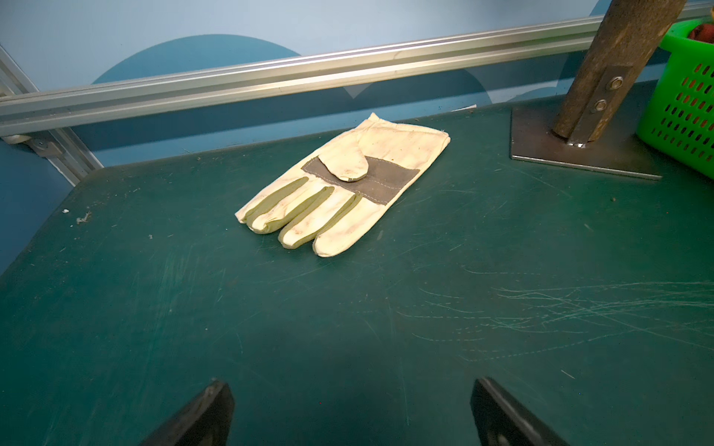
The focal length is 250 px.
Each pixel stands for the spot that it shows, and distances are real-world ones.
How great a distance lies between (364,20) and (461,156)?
0.20 metres

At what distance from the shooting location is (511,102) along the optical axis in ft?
1.27

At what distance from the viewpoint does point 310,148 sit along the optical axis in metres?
0.33

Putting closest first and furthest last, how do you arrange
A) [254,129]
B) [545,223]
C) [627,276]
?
[627,276] → [545,223] → [254,129]

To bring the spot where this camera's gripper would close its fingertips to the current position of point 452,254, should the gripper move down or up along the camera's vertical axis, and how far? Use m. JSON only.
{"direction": "up", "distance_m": 0.035}

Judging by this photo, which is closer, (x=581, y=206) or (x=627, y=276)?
(x=627, y=276)

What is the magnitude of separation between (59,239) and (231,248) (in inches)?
7.42

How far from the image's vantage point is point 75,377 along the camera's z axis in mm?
169

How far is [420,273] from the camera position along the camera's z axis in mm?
203

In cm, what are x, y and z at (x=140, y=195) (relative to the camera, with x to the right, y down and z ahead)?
(-24.8, -4.4, 29.0)

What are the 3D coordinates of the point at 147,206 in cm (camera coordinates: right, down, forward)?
(-22.9, -3.0, 27.7)

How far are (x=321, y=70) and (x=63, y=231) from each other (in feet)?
1.08

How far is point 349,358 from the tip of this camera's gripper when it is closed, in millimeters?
74

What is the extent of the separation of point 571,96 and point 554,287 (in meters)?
0.23

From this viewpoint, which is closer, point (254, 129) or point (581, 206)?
point (581, 206)

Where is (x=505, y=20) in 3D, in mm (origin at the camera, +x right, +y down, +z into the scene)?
(211, -278, 346)

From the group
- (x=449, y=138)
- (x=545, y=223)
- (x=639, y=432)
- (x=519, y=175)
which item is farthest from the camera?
(x=449, y=138)

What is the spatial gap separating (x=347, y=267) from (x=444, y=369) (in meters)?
0.10

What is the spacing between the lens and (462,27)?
0.34 meters

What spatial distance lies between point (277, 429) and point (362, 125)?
318 mm

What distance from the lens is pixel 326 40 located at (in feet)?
1.06

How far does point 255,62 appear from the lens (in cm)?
31.6

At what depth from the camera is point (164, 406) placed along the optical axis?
15.4 centimetres

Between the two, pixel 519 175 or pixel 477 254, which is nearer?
pixel 477 254

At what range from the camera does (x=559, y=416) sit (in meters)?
0.14

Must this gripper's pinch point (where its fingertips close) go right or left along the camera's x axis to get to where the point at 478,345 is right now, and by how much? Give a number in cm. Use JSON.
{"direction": "right", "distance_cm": 8.3}

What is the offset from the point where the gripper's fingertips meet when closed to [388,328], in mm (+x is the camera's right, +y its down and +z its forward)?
(24, 11, 81)
